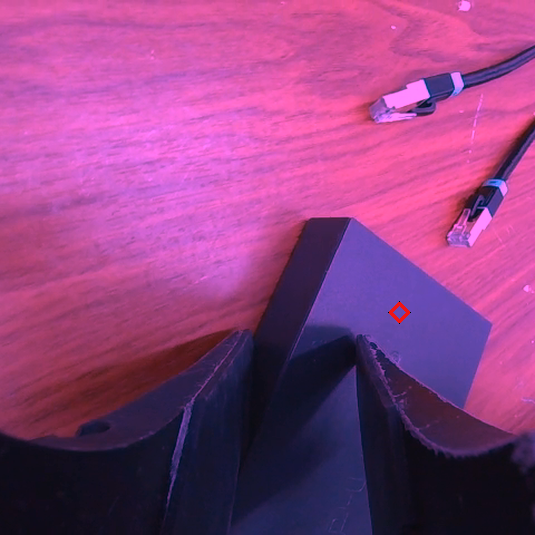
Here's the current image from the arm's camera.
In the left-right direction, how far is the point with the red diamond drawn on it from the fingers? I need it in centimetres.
Estimate: 3.5cm to the right.
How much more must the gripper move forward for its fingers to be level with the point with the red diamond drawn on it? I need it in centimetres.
That'd be 1.7cm.
